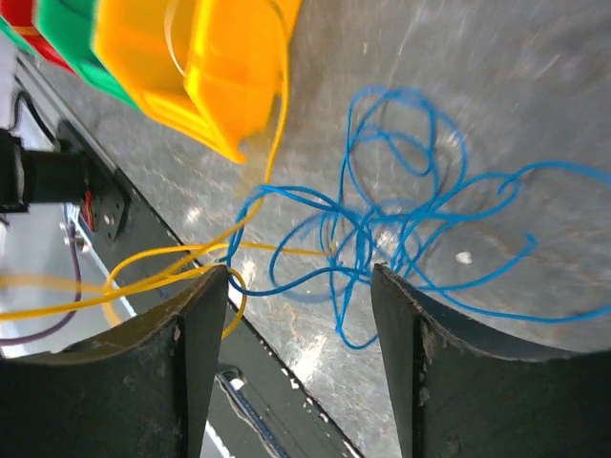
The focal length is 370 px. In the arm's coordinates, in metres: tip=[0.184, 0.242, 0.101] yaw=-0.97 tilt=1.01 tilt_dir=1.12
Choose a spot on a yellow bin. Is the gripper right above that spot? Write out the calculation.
Yellow bin: pixel (225, 43)
Going straight down, the gripper lands at: (395, 251)
Gap right in the picture ≈ -0.075 m
Gap up in the picture ≈ 0.121 m
Picture right, in the arm's axes = (cos(yaw), sin(yaw)) = (cos(-0.97), sin(-0.97)) = (0.565, -0.825)
Picture up, in the arm's axes = (-sin(yaw), cos(yaw)) = (0.825, 0.565)
Move = gap right × picture right + gap up × picture up = -0.075 × (0.565, -0.825) + 0.121 × (0.825, 0.565) = (0.057, 0.130) m
Goal = tip + move = (0.184, 0.242) + (0.057, 0.130) = (0.241, 0.372) m
Distance to move = √(0.057² + 0.130²) = 0.142 m
Lined up (within 0.02 m)? 0.142 ≥ 0.02, so no
